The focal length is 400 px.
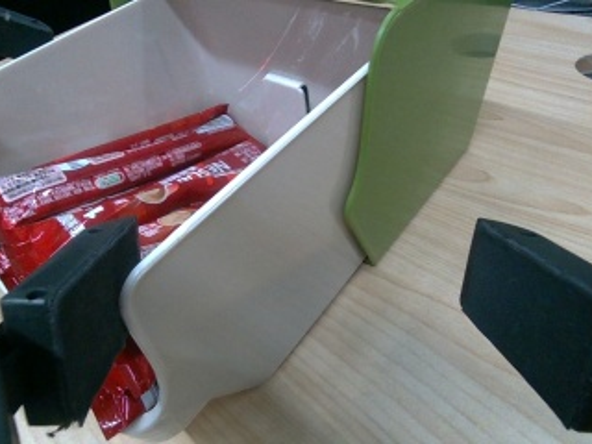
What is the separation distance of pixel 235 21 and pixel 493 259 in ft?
0.52

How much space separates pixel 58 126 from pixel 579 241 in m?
0.26

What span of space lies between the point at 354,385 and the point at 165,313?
0.372 ft

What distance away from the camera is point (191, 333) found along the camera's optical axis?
9.6 centimetres

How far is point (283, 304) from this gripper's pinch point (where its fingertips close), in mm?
39

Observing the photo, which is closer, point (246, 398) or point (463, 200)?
point (246, 398)

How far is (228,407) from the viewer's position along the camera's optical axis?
169 millimetres

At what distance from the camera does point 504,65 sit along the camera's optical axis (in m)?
0.34

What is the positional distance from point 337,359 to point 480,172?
15.1cm

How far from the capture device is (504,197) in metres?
0.24

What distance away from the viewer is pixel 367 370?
177 millimetres

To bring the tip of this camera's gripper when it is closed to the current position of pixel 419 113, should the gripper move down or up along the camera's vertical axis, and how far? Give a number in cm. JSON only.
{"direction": "up", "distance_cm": 5.0}

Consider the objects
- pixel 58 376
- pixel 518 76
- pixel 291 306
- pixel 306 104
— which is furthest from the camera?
pixel 518 76

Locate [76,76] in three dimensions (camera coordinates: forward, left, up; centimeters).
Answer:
(17.4, 10.0, 6.6)

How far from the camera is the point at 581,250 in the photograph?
0.21 m

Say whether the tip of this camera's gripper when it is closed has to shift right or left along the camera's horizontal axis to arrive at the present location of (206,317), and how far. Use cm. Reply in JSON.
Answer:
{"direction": "left", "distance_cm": 2.1}

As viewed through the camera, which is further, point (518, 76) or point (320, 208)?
point (518, 76)

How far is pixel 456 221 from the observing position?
23.1 cm

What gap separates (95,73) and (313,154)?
0.13m

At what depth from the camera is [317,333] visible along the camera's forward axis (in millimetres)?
190

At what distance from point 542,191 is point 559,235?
0.111ft

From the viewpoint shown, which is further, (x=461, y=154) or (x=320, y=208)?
(x=461, y=154)

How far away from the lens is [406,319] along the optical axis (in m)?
0.19

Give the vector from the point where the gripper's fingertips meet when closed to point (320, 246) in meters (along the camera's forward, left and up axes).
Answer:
(0.035, -0.010, -0.003)

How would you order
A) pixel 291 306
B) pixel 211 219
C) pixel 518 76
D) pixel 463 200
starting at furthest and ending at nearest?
pixel 518 76 > pixel 463 200 > pixel 291 306 > pixel 211 219

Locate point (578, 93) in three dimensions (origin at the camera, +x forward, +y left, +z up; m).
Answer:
(0.304, -0.201, 0.092)

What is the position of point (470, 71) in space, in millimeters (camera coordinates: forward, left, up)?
(200, -84, 73)
